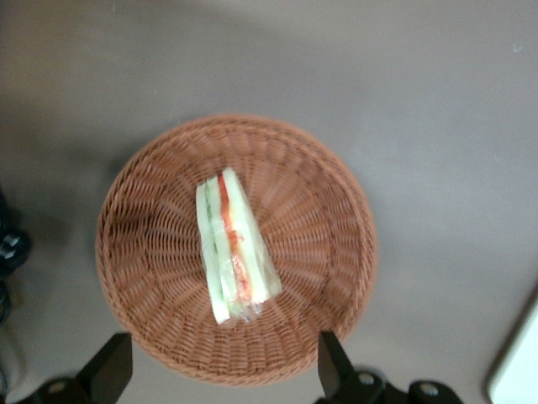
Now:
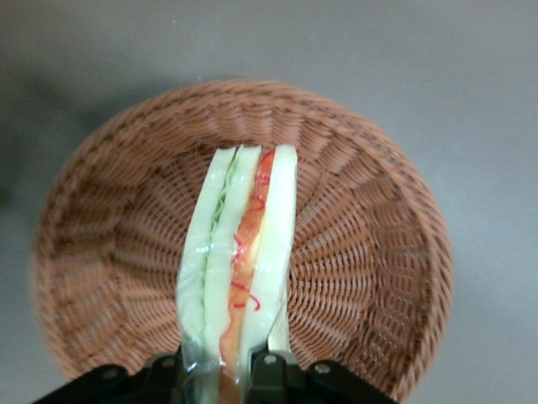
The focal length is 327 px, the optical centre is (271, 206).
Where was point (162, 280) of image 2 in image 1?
[183, 264]
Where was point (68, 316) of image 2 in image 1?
[125, 298]
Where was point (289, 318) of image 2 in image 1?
[277, 272]
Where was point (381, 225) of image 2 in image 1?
[320, 190]
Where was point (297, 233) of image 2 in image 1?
[265, 210]
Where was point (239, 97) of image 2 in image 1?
[203, 129]
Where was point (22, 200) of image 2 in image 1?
[79, 230]
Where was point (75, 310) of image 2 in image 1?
[128, 294]
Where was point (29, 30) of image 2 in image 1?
[66, 119]
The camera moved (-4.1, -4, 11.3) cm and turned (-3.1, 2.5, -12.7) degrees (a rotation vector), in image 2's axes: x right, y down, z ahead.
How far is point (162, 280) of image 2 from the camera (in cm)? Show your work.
Same point in image 1: (183, 264)
Lens distortion: small
Corrected for the turn = (183, 264) rotated by (3.1, -2.5, 12.7) degrees = (159, 224)
Parallax in y = 224 - 280 = -56 px
Pixels from centre = 224 - 206 = 18 px
Depth = (focal length * move down - pixels from centre * move ahead) / parallax = (327 * (-4) - 18 * 11.3) / (-56) = (-1308 - 203.4) / (-56) = -1511.4 / (-56) = 27.0 cm
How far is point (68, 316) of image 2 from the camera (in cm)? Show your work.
Same point in image 1: (125, 298)
Lens distortion: small
Corrected for the turn = (125, 298) rotated by (3.1, -2.5, 12.7) degrees = (94, 245)
Parallax in y = 245 - 316 = -71 px
Pixels from centre = 245 - 206 = 39 px
Depth = (focal length * move down - pixels from centre * move ahead) / parallax = (327 * (-4) - 39 * 11.3) / (-71) = (-1308 - 440.7) / (-71) = -1748.7 / (-71) = 24.6 cm
